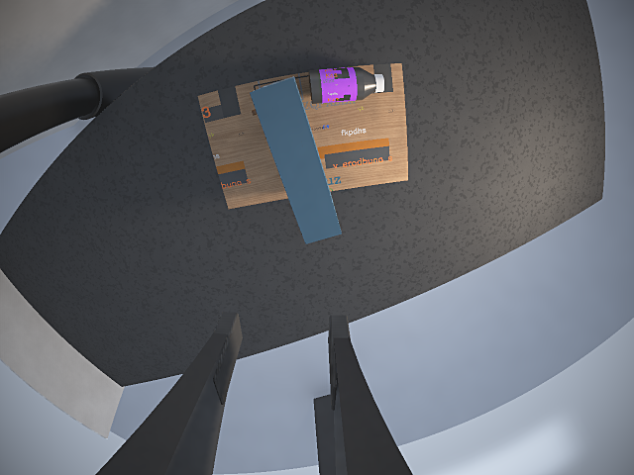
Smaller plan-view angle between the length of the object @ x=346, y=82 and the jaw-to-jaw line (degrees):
6
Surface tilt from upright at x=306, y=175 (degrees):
90
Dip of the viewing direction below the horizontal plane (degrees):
58
